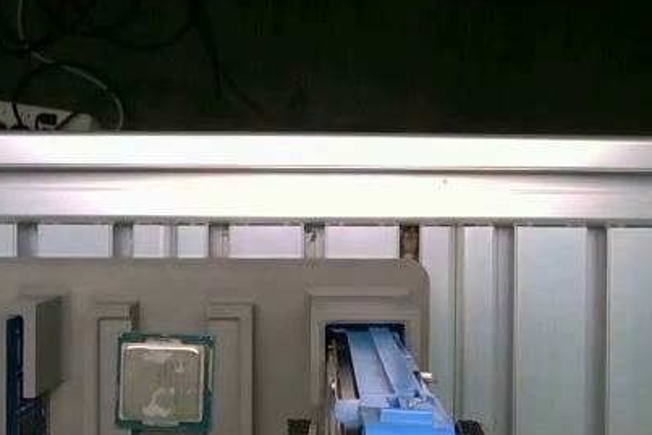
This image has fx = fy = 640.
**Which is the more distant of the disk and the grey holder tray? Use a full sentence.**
Of the disk and the grey holder tray, the more remote from the camera is the grey holder tray.

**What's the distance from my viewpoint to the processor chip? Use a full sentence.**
The distance between the lens and the processor chip is 24.5 cm.

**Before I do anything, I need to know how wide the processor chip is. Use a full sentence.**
To fit around the processor chip, the fingers should spread 3.6 cm.

